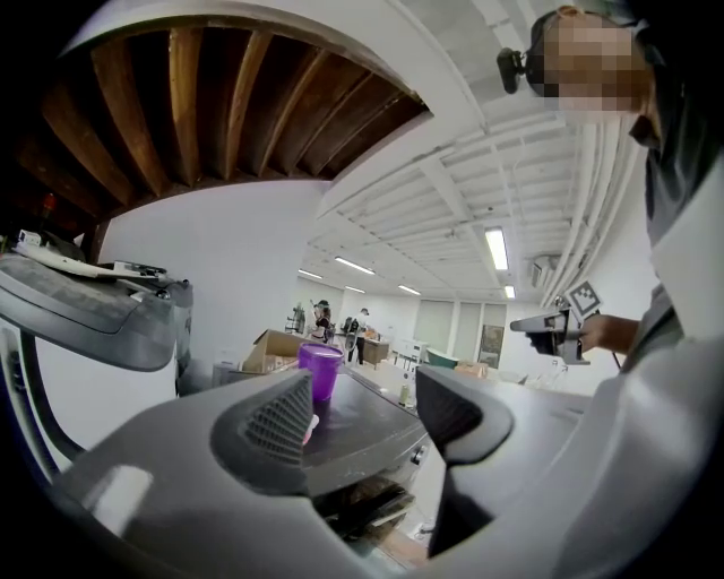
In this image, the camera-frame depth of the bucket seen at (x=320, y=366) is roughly 1.7 ft.
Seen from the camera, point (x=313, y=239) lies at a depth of 11.7 ft.
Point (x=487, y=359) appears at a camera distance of 14.4 ft.
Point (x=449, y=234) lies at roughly 5.9 ft from the camera.
